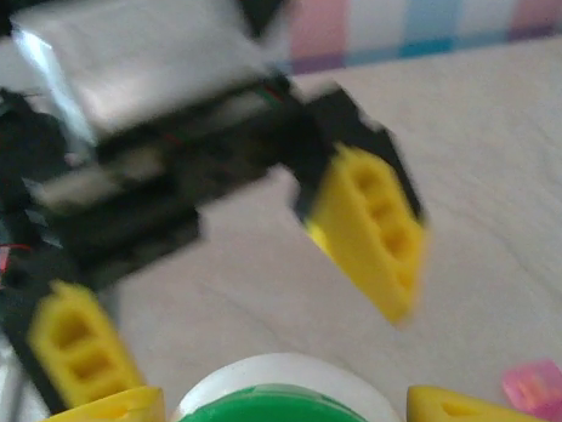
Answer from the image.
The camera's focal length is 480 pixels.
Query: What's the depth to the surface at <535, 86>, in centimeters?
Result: 62.3 centimeters.
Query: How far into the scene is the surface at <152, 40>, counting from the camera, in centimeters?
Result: 9.7 centimeters.
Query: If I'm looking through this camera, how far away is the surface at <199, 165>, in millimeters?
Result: 161 millimeters.
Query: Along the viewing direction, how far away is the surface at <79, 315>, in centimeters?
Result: 13.5 centimeters.
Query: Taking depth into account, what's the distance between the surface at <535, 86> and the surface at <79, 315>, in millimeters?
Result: 649 millimeters.
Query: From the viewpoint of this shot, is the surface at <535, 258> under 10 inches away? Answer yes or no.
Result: No.
